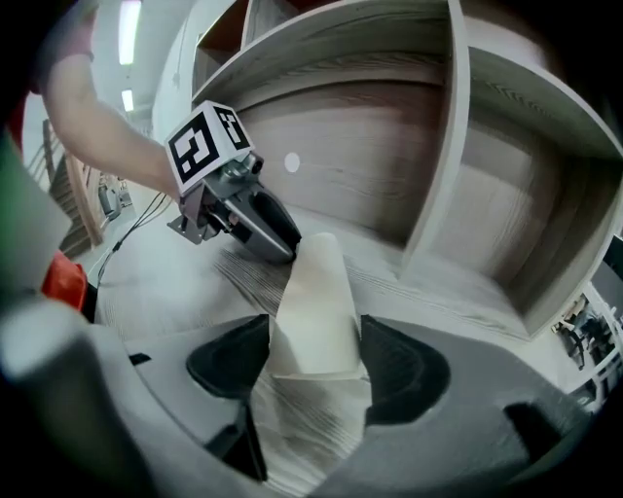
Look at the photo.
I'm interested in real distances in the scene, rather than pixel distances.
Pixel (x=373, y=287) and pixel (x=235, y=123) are 26 cm apart.
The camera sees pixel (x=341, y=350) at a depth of 8 cm.
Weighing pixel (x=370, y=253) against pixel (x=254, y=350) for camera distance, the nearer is pixel (x=254, y=350).
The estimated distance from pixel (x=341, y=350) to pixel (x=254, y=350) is 5 cm.
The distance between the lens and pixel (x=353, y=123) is 23 cm.
